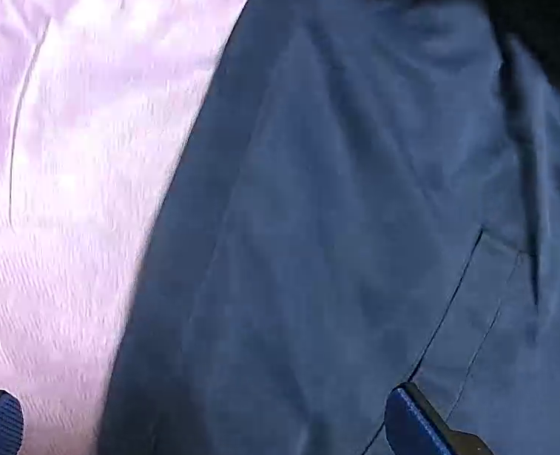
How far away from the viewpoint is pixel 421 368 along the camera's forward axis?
0.593 feet

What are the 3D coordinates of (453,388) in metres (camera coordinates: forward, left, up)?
(0.182, -0.079, -0.068)

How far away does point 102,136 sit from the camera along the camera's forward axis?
19.6 cm

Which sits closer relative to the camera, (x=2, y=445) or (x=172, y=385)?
(x=2, y=445)

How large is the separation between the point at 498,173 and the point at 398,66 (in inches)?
2.92

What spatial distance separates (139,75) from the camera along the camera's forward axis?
0.684 ft

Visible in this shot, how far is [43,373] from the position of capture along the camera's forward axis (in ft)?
0.55

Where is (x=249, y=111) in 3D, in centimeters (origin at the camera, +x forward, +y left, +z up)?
(20.2, 1.3, 5.3)

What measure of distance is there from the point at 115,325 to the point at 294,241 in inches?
3.25

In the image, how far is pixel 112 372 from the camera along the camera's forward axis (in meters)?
0.17

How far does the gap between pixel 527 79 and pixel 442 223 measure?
12.7 cm

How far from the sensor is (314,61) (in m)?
0.20

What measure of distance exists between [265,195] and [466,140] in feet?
0.36

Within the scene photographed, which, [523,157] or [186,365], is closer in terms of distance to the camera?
[186,365]

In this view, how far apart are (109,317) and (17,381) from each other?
52mm

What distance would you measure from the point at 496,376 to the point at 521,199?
0.09 metres

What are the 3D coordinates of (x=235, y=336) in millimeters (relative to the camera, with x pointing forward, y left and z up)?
(177, 17, -43)

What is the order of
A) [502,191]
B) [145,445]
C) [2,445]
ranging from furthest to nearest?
1. [502,191]
2. [145,445]
3. [2,445]

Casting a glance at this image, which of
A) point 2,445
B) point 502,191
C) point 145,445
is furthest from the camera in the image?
point 502,191

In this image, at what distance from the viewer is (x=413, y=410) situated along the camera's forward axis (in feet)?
0.33

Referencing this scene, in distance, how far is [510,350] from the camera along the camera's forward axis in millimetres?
195

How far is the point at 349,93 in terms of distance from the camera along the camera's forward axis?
202 millimetres
